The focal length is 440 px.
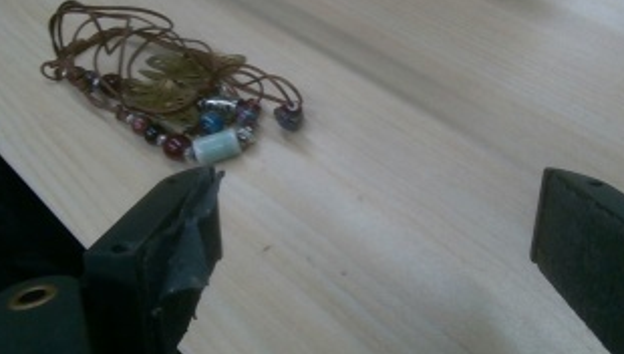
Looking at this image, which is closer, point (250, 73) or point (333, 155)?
point (333, 155)

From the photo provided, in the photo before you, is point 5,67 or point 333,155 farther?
point 5,67

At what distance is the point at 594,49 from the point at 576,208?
0.366ft

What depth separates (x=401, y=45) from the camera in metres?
0.17

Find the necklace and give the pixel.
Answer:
(174,91)

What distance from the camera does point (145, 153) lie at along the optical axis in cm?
16.4

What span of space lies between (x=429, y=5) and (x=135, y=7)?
0.13 m

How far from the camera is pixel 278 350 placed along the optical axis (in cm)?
12.6

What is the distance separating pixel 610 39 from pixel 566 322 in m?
0.11

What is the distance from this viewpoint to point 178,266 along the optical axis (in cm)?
7.8

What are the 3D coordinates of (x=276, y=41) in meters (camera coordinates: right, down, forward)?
(-0.015, -0.057, 0.182)

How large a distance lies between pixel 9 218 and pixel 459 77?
276 millimetres

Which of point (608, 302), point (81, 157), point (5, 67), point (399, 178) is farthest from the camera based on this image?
point (5, 67)

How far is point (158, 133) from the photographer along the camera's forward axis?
16.1cm

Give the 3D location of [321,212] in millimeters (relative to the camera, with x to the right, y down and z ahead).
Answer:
(3, 11, 144)

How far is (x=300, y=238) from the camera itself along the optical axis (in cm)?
14.1

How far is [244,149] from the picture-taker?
15.9 centimetres

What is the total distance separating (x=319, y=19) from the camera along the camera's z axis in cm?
18.5
